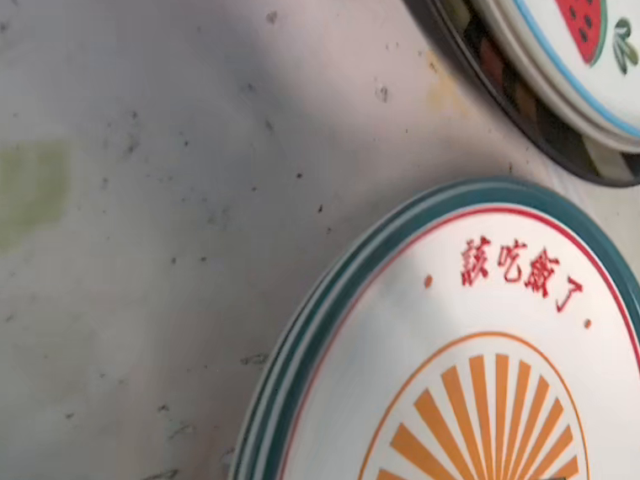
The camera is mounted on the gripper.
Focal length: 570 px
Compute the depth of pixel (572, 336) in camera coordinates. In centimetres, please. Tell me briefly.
The camera is separated from pixel (572, 336) by 19.3 centimetres.
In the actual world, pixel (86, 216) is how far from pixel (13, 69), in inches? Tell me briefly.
A string stretched from pixel (86, 216) to pixel (13, 69) would measure 1.1 inches.
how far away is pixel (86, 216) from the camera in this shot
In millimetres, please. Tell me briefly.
The camera sees pixel (86, 216) at a depth of 139 millimetres.
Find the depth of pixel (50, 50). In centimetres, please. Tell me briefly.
From the lens, pixel (50, 50) is about 14.4 centimetres away.
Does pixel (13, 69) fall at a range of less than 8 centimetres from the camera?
No.
